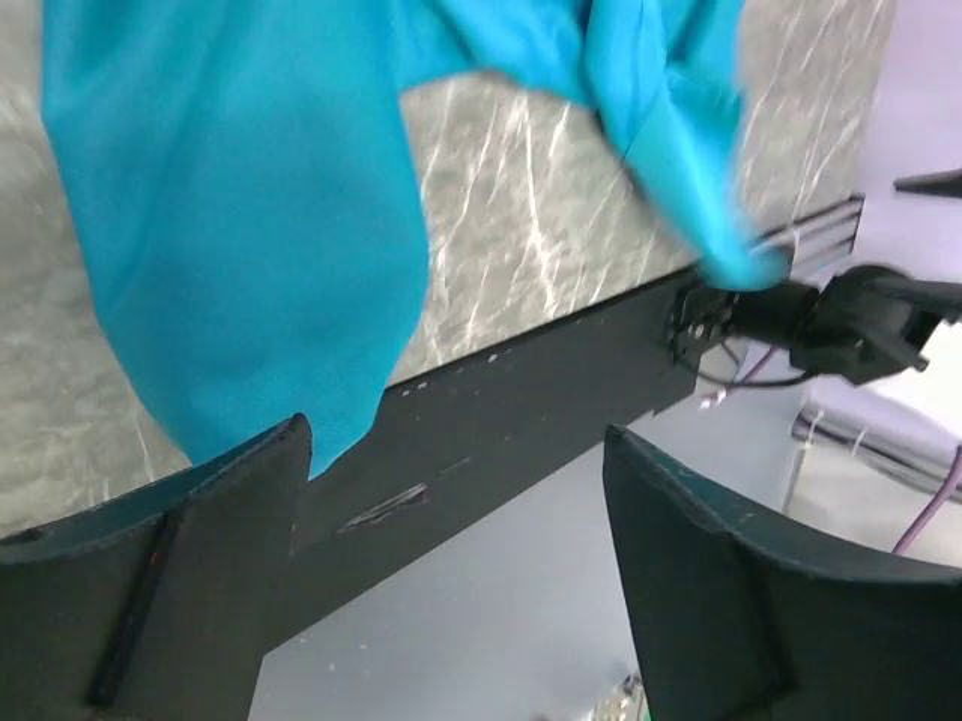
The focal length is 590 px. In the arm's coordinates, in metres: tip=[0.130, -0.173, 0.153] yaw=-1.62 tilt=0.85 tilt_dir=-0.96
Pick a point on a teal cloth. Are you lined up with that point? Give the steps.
Teal cloth: at (229, 138)
Where the gripper would land, going straight down: (305, 342)
Error right in the image ≈ -0.011 m
Error up in the image ≈ 0.068 m
Image right, in the arm's axes = (cos(yaw), sin(yaw)) = (cos(-1.62), sin(-1.62)) = (-0.049, -0.999)
Image up, in the arm's axes = (-sin(yaw), cos(yaw)) = (0.999, -0.049)
Move = error right × image right + error up × image up = -0.011 × (-0.049, -0.999) + 0.068 × (0.999, -0.049) = (0.068, 0.008) m
New position = tip + move = (0.130, -0.173) + (0.068, 0.008) = (0.198, -0.165) m
Length of the move = √(0.068² + 0.008²) = 0.068 m
Lined up (within 0.02 m)? 0.068 ≥ 0.02, so no
